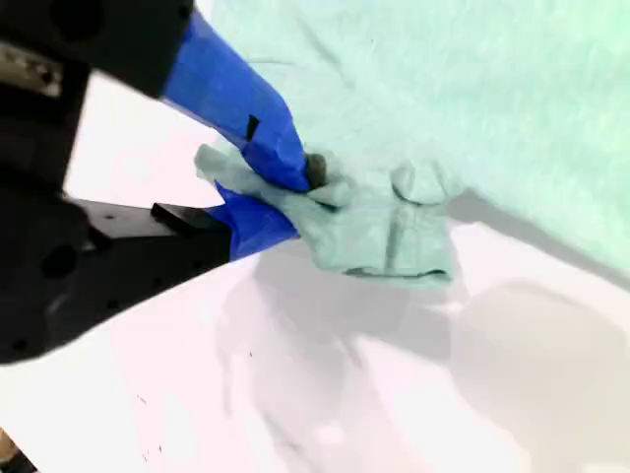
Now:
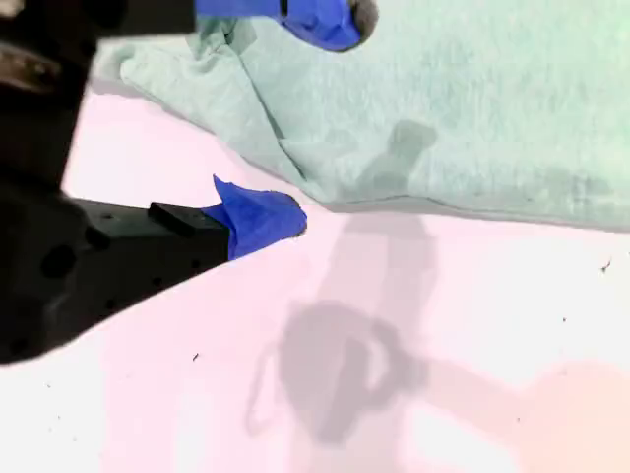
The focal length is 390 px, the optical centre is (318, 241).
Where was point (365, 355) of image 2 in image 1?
out of view
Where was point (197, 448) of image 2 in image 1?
out of view
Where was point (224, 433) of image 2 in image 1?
out of view
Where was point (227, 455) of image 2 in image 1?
out of view
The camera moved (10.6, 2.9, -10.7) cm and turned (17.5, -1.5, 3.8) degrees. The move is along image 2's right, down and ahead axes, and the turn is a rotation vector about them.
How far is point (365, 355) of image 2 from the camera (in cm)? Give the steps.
Match in image 1: out of view, so can't triangulate
Depth by eye ≈ 13.1 cm
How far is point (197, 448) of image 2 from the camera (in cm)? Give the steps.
Match in image 1: out of view, so can't triangulate
Depth by eye ≈ 17.3 cm
